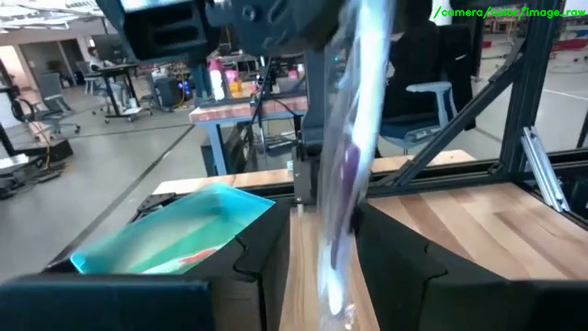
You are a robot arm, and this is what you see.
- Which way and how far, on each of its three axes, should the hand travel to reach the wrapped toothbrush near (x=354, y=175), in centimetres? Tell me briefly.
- Estimate: 0.6 cm right, 2.5 cm up and 1.8 cm back.
